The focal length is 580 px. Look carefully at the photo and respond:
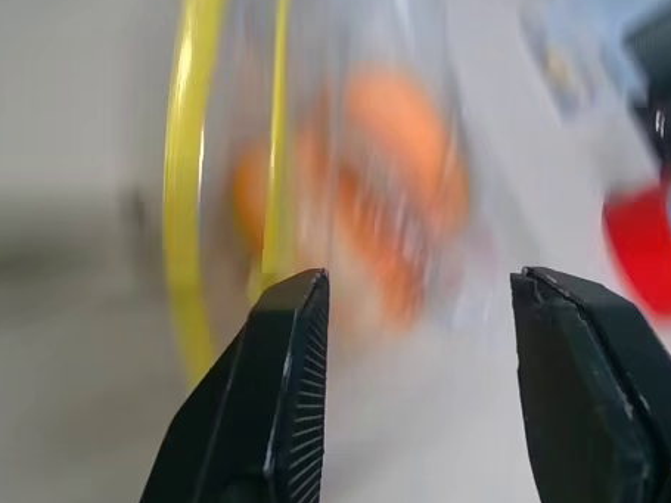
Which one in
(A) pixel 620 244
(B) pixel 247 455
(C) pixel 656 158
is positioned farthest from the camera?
(C) pixel 656 158

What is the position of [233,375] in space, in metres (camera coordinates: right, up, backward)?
(-0.012, -0.015, -0.070)

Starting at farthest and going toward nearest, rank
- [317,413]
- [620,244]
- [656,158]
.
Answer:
[656,158] → [620,244] → [317,413]

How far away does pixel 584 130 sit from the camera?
18.53 inches

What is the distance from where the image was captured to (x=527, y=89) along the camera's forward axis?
418 millimetres

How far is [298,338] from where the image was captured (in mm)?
75

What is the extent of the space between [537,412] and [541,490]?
0.01m

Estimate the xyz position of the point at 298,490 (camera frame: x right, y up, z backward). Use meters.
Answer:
(-0.004, -0.026, -0.066)

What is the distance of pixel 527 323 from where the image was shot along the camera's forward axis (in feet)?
0.29

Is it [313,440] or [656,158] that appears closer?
[313,440]

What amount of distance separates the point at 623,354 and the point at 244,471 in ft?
0.14

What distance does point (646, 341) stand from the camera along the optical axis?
0.217 ft

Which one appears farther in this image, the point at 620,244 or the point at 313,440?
the point at 620,244

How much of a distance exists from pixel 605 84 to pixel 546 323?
0.57 metres

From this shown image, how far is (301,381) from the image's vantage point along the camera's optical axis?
0.07 m

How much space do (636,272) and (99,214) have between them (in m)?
0.37

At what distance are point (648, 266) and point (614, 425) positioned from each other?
390 millimetres

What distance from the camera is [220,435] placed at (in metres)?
0.06

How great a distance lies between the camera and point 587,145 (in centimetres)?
46.4

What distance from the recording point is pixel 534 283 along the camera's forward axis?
85 millimetres

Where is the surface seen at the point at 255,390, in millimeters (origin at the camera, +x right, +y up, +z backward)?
(-9, -16, -67)

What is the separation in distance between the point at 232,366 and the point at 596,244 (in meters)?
0.38

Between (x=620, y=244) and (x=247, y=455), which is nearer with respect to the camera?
(x=247, y=455)
